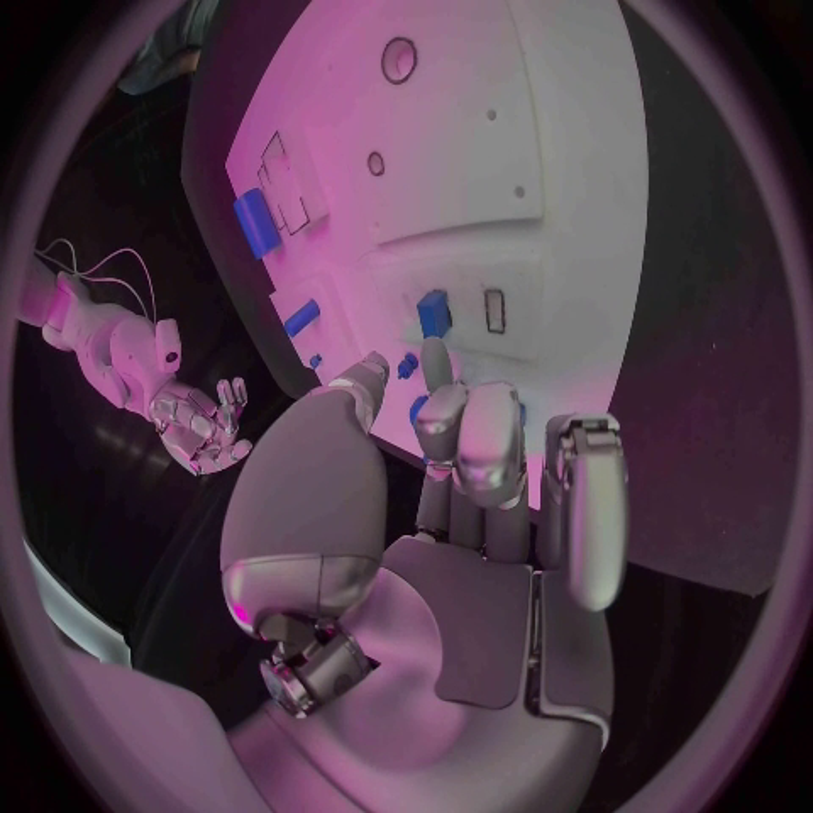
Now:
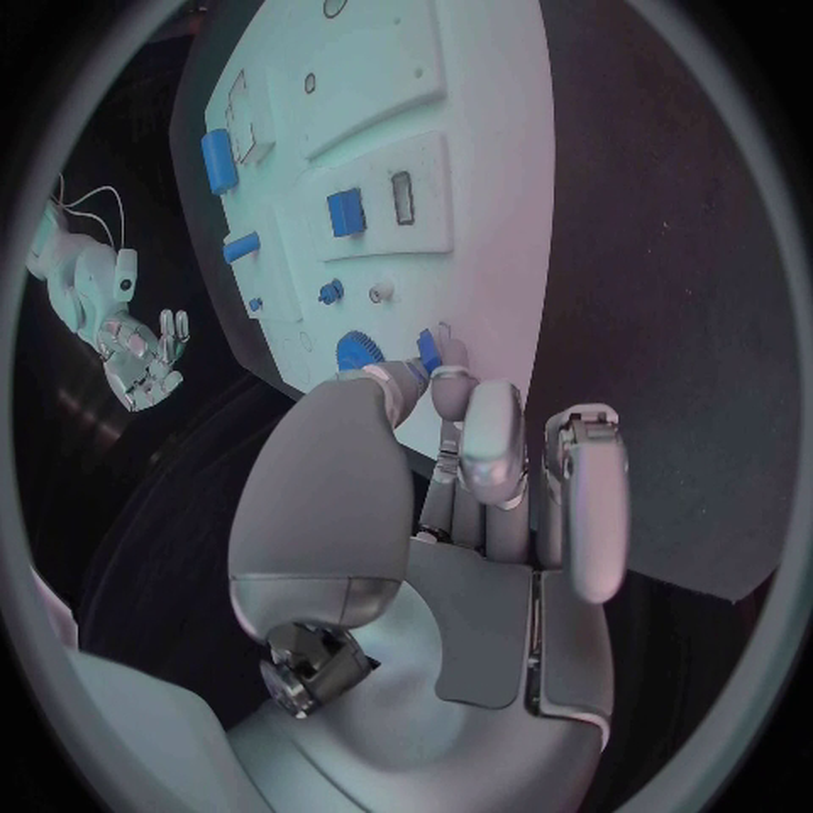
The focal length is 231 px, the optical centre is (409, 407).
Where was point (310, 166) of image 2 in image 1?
[380, 250]
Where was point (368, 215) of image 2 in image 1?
[455, 316]
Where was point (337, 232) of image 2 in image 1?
[430, 339]
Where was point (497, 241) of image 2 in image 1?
[578, 356]
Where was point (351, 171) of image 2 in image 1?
[437, 274]
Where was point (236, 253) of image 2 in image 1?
[297, 326]
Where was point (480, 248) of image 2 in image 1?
[562, 359]
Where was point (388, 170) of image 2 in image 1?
[481, 283]
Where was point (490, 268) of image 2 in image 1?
[569, 374]
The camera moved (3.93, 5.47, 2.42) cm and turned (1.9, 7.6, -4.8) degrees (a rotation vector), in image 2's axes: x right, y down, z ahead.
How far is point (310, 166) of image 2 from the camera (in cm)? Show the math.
Same point in image 1: (380, 250)
Lens distortion: too large to triangulate
Depth: about 12.6 cm
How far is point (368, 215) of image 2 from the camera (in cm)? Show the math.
Same point in image 1: (455, 316)
Lens distortion: too large to triangulate
Depth: about 12.3 cm
